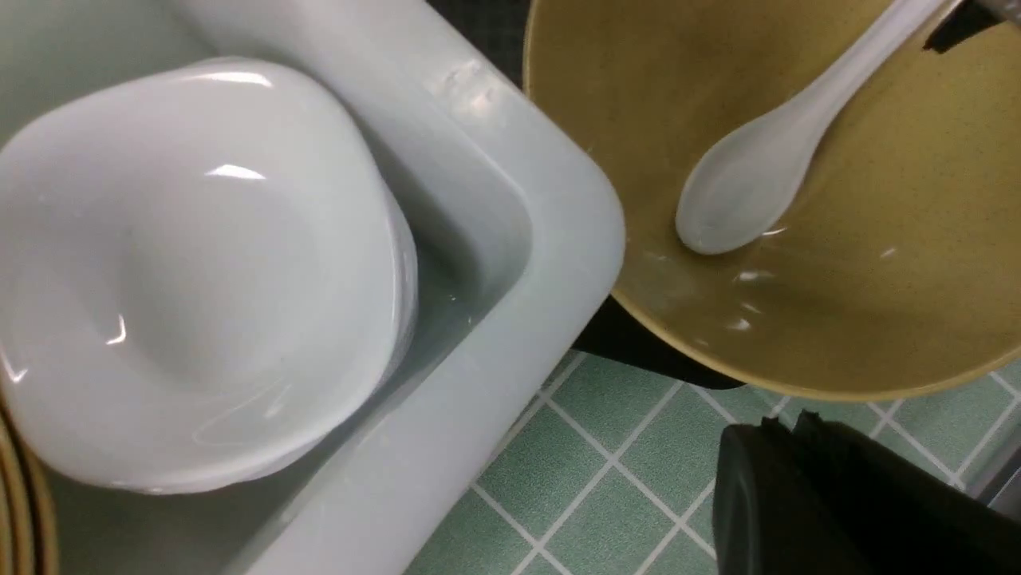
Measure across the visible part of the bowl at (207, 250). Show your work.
Physical span ≈ 12.8 cm
Edge pixels: (143, 78), (251, 477)
Span in the image = √((251 - 143)² + (477 - 78)²) = 413 px
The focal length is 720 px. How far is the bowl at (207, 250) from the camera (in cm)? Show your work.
Depth = focal length × physical span / span in the image = 720 × 12.8 / 413 = 22.3 cm
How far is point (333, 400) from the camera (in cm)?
21.2
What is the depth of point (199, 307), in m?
0.240
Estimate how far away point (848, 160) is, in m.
0.307
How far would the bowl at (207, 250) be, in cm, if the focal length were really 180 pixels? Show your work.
Depth = focal length × physical span / span in the image = 180 × 12.8 / 413 = 5.6 cm
